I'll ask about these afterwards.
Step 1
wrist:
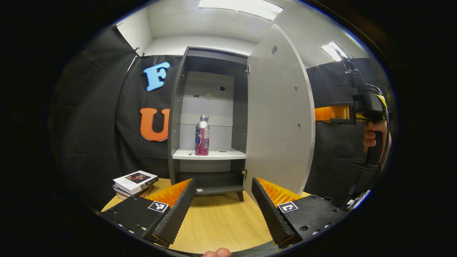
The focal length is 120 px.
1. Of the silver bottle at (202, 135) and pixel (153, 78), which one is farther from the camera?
Pixel (153, 78)
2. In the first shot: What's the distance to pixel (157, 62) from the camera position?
0.792 m
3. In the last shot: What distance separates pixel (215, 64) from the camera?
0.574 m
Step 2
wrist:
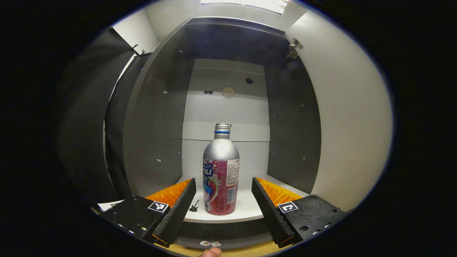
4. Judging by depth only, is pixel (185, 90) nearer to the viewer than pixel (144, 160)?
No
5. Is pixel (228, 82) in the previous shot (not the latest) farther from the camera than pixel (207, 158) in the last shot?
Yes
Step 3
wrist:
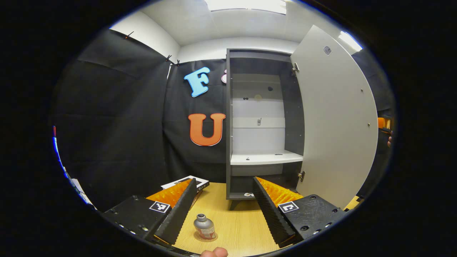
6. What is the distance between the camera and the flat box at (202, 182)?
0.596 m
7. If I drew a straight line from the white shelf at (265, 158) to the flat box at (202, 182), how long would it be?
0.403 m
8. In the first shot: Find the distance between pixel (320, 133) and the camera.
0.863 m
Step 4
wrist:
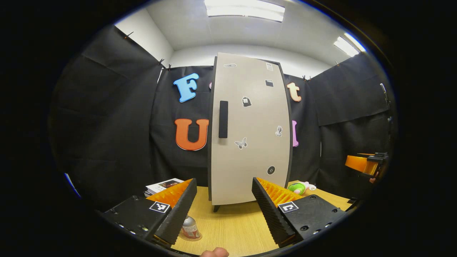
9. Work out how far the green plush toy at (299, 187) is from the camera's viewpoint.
0.487 m
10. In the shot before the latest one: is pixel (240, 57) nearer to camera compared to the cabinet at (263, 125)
Yes
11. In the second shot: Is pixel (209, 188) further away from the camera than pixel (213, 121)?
No
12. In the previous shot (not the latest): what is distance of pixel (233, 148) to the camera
0.699 m
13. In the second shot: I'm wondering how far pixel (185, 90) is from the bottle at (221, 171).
0.366 m
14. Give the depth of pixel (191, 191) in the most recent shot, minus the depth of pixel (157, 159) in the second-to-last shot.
-0.681 m
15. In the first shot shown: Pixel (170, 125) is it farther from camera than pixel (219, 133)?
No
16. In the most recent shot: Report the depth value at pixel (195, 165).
0.834 m
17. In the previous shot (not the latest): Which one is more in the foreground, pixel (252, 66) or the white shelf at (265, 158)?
The white shelf at (265, 158)
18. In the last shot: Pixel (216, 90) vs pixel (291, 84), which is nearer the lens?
Pixel (216, 90)
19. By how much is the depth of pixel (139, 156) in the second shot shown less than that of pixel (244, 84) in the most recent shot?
0.308 m
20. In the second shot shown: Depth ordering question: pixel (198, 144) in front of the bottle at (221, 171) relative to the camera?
No
